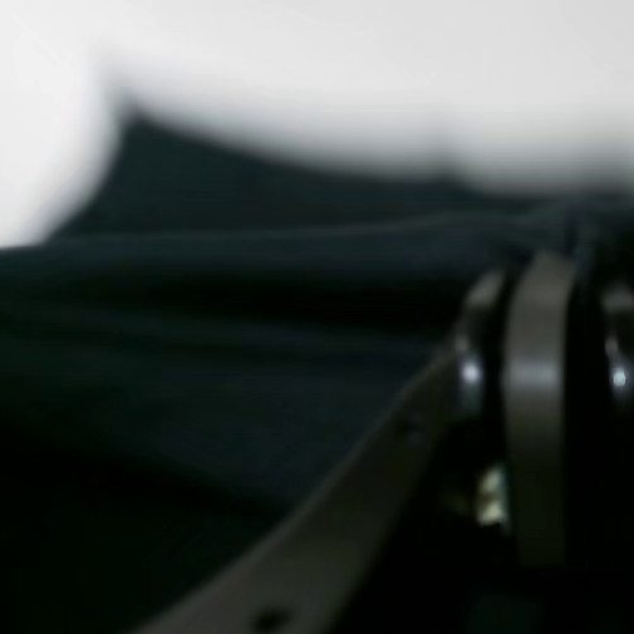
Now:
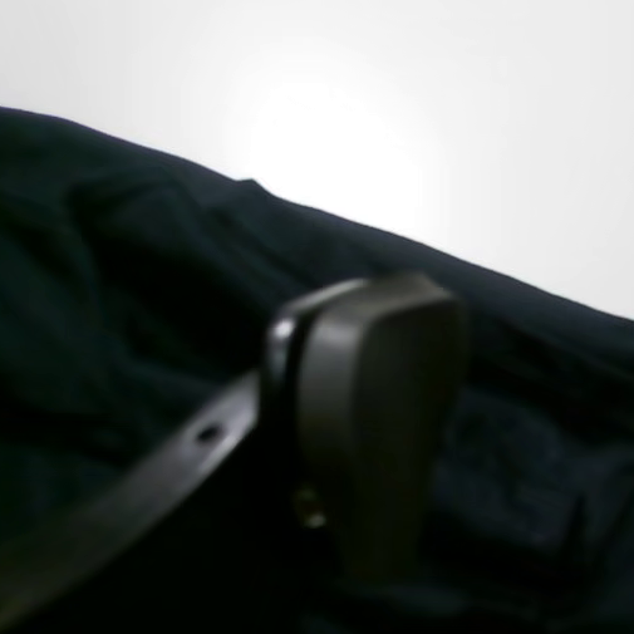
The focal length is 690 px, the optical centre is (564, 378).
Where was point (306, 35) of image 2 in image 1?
out of view
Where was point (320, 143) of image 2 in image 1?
out of view
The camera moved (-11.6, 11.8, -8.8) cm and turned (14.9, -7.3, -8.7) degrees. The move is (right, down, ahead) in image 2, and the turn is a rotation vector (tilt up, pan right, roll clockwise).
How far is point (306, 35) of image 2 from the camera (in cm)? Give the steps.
Match in image 1: out of view, so can't triangulate
Depth by eye ≈ 34.0 cm
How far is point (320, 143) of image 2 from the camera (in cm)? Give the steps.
Match in image 1: out of view, so can't triangulate
Depth by eye ≈ 30.6 cm
